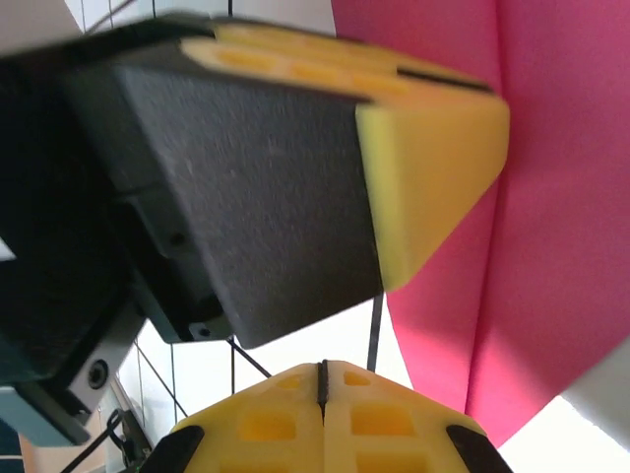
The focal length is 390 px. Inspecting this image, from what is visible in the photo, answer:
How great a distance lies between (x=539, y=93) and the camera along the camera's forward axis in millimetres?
83

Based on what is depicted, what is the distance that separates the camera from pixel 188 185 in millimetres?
62

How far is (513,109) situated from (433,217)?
39 mm

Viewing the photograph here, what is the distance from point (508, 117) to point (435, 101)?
22 millimetres

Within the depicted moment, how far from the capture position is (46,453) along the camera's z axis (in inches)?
24.54

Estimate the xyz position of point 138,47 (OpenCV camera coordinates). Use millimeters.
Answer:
(-38, -42, 83)

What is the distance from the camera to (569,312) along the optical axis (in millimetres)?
85

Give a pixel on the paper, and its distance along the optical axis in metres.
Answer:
[561, 197], 0.083 metres

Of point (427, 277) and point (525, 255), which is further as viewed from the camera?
point (427, 277)

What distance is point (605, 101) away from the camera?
0.075m

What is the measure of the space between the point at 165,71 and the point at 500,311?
9.0 cm

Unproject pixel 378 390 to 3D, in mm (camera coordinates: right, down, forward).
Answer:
(12, 29, 74)

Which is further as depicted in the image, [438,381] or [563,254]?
[438,381]

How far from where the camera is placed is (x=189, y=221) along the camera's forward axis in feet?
0.215

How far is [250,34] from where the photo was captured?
85 millimetres

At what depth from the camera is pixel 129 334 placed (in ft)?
0.293

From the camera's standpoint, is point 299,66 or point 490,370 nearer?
point 299,66

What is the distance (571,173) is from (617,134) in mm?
10
